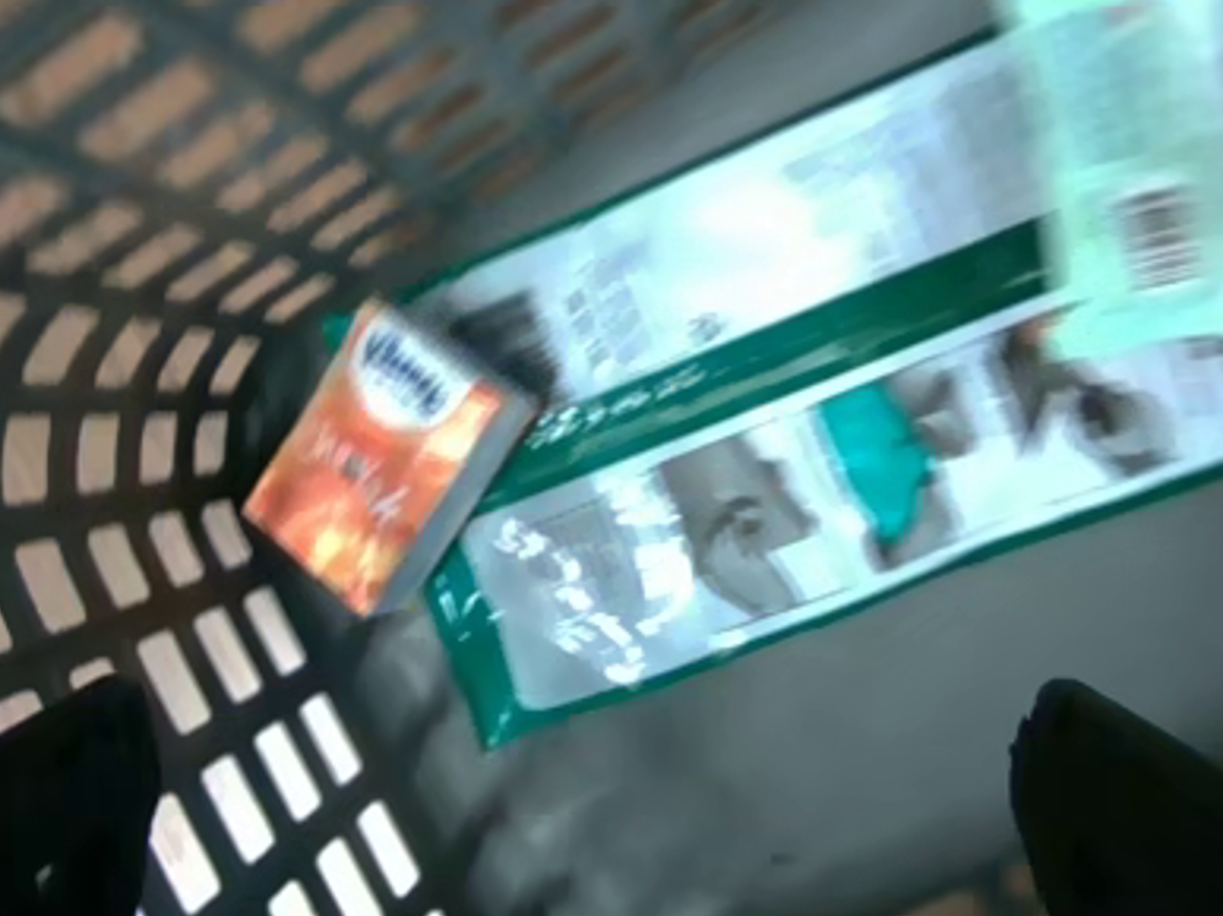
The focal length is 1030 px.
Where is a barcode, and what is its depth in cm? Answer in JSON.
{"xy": [1155, 219], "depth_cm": 24.4}
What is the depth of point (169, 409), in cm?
28.5
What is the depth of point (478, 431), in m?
0.27
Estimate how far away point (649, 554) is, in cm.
29.3
